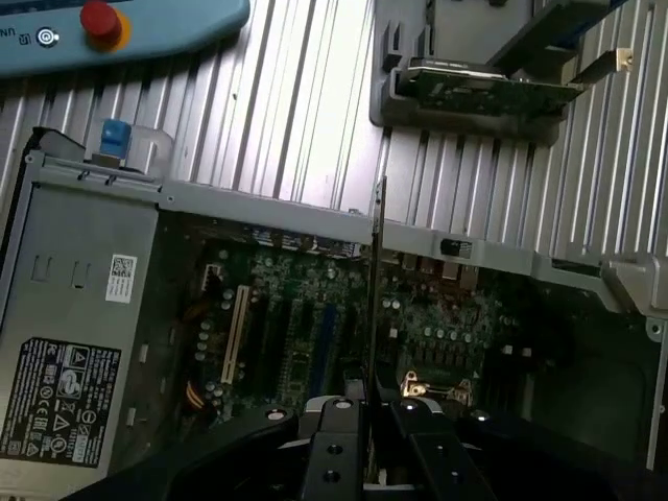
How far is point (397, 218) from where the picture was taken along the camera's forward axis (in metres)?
0.415

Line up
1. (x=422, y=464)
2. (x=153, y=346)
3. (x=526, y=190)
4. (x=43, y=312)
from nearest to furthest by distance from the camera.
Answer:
(x=422, y=464) < (x=43, y=312) < (x=153, y=346) < (x=526, y=190)

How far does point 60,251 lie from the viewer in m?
0.220

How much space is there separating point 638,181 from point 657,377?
0.279 m

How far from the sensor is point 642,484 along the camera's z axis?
0.073 metres

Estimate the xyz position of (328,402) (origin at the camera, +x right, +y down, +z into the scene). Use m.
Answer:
(-0.001, 0.041, 0.115)

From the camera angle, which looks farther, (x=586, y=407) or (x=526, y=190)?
(x=526, y=190)

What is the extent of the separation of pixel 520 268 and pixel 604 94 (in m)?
0.333

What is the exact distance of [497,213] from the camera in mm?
428

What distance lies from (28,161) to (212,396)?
0.787ft

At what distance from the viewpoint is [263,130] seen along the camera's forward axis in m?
0.399

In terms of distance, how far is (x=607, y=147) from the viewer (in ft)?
1.472

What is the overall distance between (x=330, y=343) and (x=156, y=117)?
0.883ft

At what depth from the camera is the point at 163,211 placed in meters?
0.232

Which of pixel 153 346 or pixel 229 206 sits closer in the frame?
pixel 229 206

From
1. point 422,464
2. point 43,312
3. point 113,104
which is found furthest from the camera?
point 113,104

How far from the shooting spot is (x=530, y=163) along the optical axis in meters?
0.436

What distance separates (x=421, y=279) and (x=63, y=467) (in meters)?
0.306

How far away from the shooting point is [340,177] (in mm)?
408

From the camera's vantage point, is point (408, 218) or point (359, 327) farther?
point (408, 218)

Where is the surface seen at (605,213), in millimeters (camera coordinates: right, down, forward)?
(297, -45, 443)

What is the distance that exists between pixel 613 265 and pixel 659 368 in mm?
72

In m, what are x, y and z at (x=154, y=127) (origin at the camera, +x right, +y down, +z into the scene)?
(-0.168, -0.120, 0.384)
